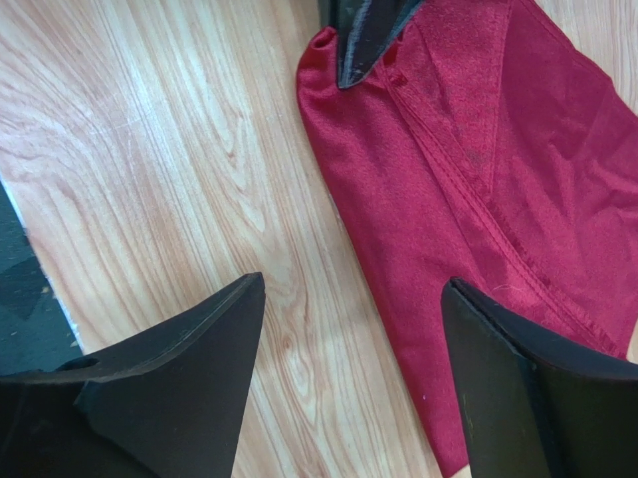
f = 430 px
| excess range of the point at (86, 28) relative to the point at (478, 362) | 6.5 cm. |
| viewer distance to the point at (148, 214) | 17.8 cm. |
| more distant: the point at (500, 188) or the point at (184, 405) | The point at (500, 188). |
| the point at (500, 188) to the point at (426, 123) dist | 6.0 cm. |
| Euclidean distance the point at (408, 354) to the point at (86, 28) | 19.9 cm. |
